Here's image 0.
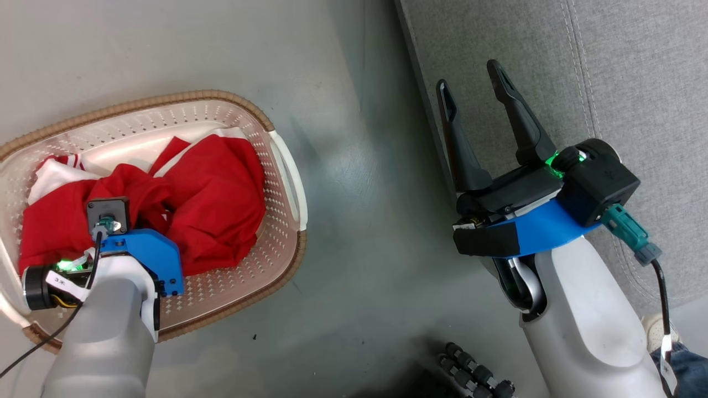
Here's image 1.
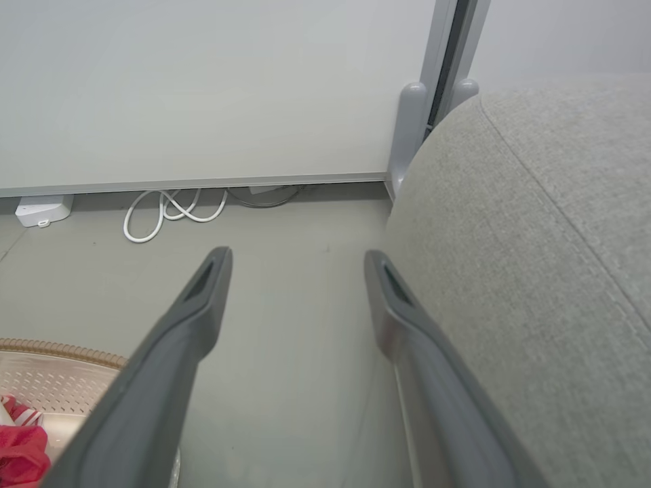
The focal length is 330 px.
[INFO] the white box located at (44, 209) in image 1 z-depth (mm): 607
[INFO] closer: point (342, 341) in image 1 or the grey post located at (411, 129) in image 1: point (342, 341) in image 1
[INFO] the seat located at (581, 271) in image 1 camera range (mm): 143
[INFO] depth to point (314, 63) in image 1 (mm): 475
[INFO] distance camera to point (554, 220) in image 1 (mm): 163
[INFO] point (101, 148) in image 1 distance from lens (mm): 534
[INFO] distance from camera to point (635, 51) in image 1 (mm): 500
